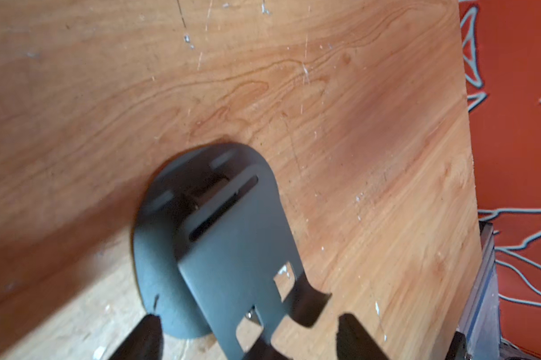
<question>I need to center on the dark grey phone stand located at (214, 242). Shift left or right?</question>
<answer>left</answer>
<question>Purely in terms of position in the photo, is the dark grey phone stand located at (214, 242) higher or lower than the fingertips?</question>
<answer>higher</answer>
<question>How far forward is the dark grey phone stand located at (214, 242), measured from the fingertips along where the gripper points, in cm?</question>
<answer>3.1</answer>
